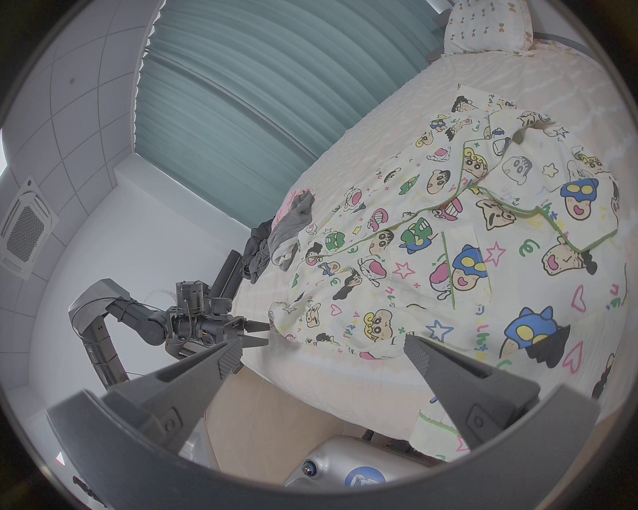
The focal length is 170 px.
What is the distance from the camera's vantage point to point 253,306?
0.610 m

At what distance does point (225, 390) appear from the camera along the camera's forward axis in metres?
1.394

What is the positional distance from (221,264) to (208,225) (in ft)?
2.100

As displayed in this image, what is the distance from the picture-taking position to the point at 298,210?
24.41 inches

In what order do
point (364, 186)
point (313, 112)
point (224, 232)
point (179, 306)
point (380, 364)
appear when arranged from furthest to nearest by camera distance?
point (224, 232) → point (313, 112) → point (364, 186) → point (179, 306) → point (380, 364)

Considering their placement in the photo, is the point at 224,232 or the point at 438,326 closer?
the point at 438,326

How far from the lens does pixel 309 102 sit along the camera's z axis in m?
1.158

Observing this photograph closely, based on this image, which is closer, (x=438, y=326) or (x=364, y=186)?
(x=438, y=326)

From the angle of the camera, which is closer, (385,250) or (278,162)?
(385,250)

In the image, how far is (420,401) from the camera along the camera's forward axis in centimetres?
11.2

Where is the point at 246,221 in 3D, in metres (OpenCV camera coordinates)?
(-1.185, -0.544, 2.639)

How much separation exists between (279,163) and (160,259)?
6.910 ft

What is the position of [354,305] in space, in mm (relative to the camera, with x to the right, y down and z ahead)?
(50, 73, 241)

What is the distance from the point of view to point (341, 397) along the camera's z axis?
0.180 metres

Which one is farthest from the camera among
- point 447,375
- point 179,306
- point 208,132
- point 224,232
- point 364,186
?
point 224,232

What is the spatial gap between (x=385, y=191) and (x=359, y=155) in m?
0.363

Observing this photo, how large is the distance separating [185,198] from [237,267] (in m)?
1.383

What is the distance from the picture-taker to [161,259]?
6.252 feet

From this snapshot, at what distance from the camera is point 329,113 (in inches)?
48.01

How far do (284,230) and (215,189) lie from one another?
88.82 inches

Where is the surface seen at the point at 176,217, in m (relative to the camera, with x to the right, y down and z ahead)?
(-2.117, -0.569, 2.078)

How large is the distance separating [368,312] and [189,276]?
2698mm

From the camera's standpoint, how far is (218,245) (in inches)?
94.92
